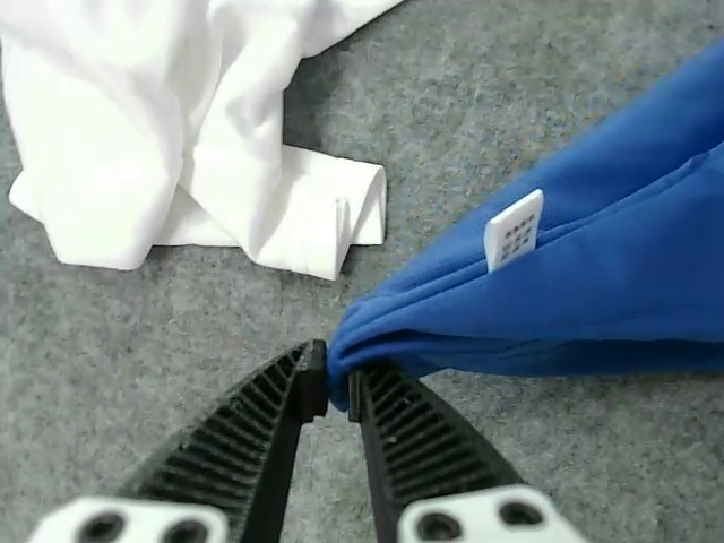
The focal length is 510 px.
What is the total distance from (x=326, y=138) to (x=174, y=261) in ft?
0.249

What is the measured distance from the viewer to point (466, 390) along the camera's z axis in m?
0.185

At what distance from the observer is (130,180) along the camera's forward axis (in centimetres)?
17.6

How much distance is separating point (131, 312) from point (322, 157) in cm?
9.7

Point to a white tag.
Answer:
(516, 226)

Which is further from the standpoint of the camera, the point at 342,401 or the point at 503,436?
the point at 503,436

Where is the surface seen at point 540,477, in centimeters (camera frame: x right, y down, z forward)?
(6.7, 7.4, 18.2)

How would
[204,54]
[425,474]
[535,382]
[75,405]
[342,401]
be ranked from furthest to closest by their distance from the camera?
[75,405] → [535,382] → [204,54] → [342,401] → [425,474]

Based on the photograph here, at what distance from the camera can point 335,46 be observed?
0.193m

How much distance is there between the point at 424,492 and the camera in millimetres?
83

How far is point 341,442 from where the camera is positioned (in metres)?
0.191

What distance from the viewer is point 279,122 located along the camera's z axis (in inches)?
6.88

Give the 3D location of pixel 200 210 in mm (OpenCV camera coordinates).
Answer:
(-56, -21, 192)

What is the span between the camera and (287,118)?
195 mm

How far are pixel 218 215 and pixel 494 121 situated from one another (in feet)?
0.341

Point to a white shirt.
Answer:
(171,146)

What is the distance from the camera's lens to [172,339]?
0.201m

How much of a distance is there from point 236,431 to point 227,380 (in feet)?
0.349

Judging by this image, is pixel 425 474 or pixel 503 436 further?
pixel 503 436
